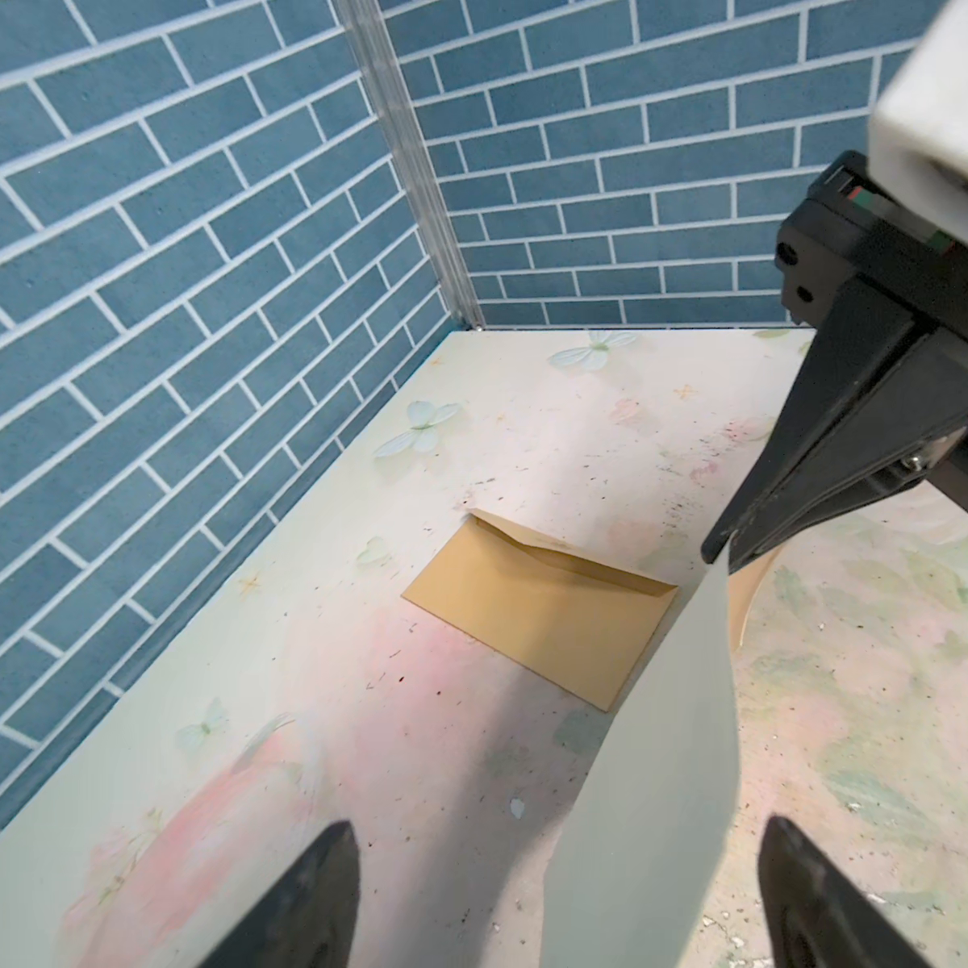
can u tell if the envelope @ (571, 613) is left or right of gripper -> Right.
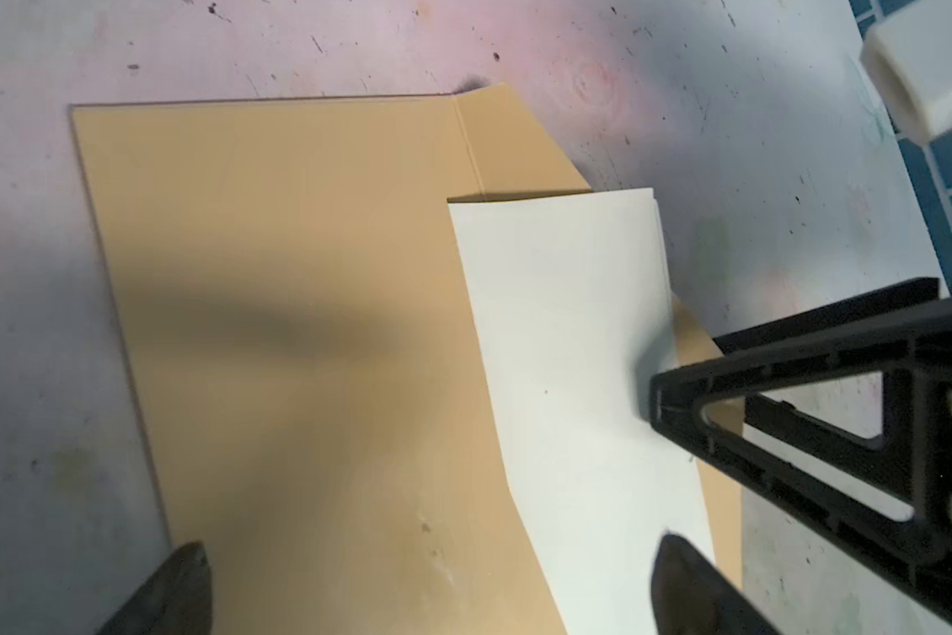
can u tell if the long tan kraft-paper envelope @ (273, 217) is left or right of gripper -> Left.
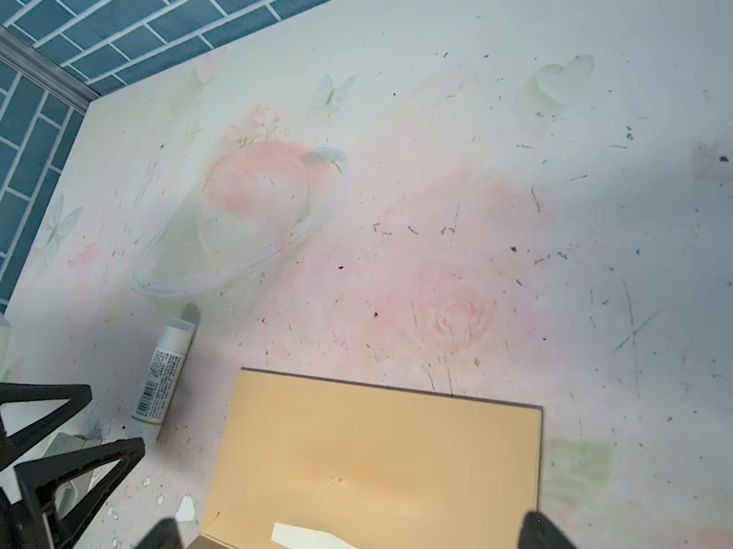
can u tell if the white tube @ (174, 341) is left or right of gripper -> Left.
